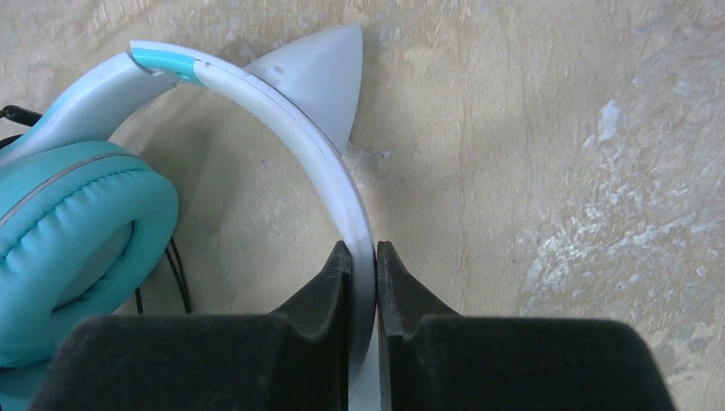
The spot at (206, 191) is how far from the camera (cm)? Roughly is fine. Don't use digits.
Answer:
Eighteen centimetres.
Find the depth of the spot at (173, 240). (Unit: cm) Roughly is fine. Don't use digits.
Answer:
Nineteen centimetres.
How far is the spot at (150, 293) from where the picture was taken (cm)? Roughly is fine. Don't use digits.
Answer:
Nineteen centimetres.
In terms of distance from the camera, by what margin does the spot at (706, 294) exceed the spot at (431, 342) (cm)? Roughly is fine. Don't use digits.
Answer:
Thirteen centimetres.
Let me know the depth of the spot at (269, 27). (Unit: cm) Roughly is fine. Don't use digits.
Answer:
Sixteen centimetres.
